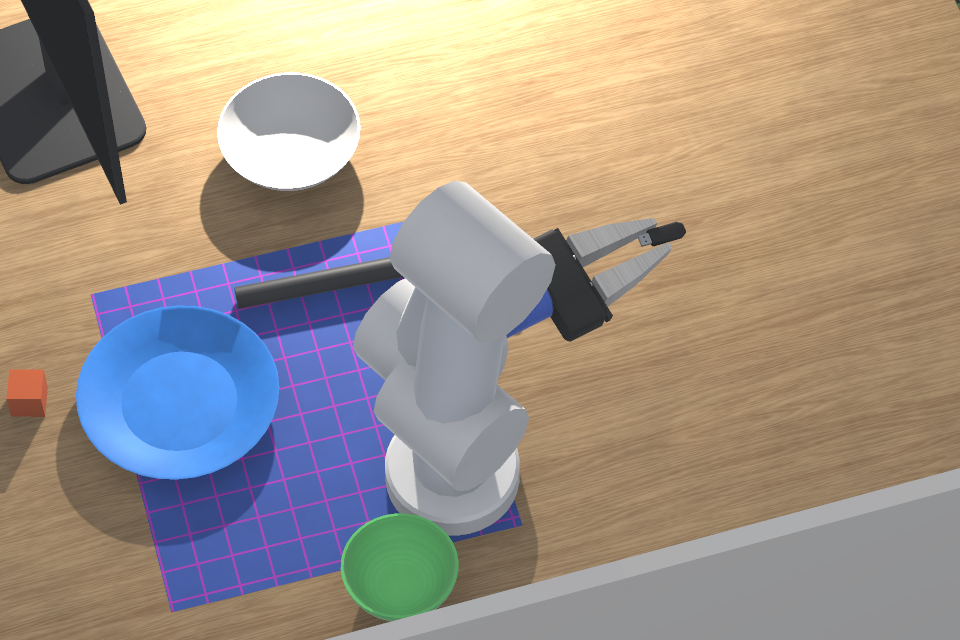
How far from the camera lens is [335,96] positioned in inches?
140.60

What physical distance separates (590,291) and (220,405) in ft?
1.414

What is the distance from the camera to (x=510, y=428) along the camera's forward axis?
3.209m

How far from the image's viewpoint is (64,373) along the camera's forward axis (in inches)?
134.52

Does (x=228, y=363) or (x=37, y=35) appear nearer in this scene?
(x=228, y=363)

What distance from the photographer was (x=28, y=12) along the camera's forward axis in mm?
3495

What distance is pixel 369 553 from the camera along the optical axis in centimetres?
328.0

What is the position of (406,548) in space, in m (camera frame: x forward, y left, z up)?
(3.288, 0.078, -0.242)

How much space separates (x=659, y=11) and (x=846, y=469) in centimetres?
64.9

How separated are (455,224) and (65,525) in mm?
616

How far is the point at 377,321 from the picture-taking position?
126.65 inches

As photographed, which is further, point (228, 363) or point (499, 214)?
point (228, 363)

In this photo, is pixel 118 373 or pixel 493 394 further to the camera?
pixel 118 373

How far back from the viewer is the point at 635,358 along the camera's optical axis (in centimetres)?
342.6

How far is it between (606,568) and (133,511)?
0.647 meters

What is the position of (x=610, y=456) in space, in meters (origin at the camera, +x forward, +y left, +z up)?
(3.359, -0.141, -0.147)

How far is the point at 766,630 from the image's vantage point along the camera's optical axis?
3084 mm
